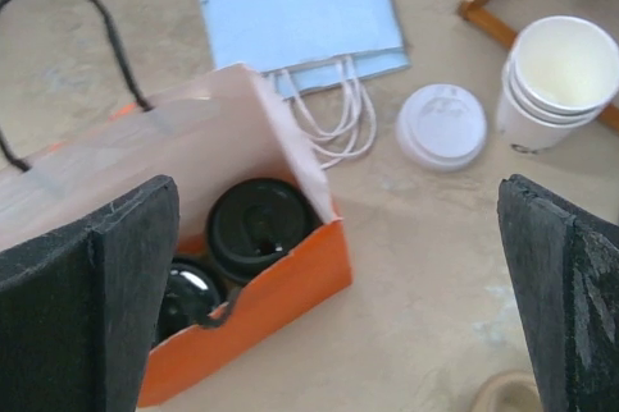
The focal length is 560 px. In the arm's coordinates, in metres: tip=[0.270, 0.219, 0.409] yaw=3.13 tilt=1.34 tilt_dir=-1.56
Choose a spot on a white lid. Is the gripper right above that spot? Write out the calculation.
White lid: at (440, 119)
Spot straight below the gripper: (370, 334)
Gap right in the image ≈ 0.074 m
Gap up in the image ≈ 0.200 m
Image right, in the arm's axes = (cos(yaw), sin(yaw)) = (cos(3.13), sin(3.13)) = (-1.000, 0.012)
Image up, in the arm's axes = (-sin(yaw), cos(yaw)) = (-0.012, -1.000)
Move = gap right · image right + gap up · image up = 0.074 · (-1.000, 0.012) + 0.200 · (-0.012, -1.000) = (-0.076, -0.199) m
Target = tip + move = (0.270, 0.219) + (-0.076, -0.199) = (0.194, 0.020) m
Length of the move = √((-0.076)² + (-0.199)²) = 0.213 m
Lined up (within 0.02 m)? 0.213 ≥ 0.02, so no
